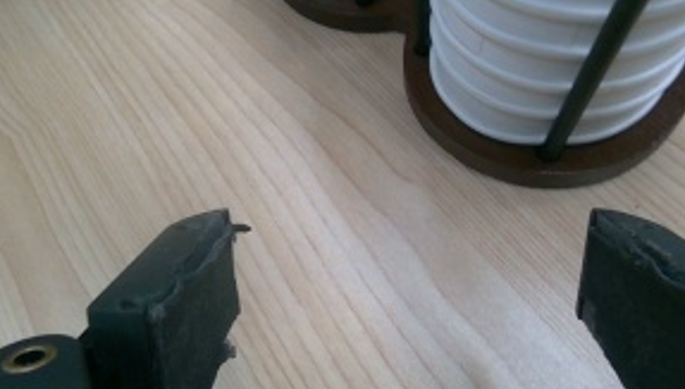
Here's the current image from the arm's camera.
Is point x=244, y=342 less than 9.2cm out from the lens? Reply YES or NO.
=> NO.
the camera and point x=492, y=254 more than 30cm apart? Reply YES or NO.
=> NO.
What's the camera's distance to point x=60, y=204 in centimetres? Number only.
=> 20.9
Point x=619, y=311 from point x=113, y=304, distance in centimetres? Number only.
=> 7.8
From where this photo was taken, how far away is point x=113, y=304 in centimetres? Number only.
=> 6.7
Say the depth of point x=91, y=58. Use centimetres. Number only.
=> 24.5
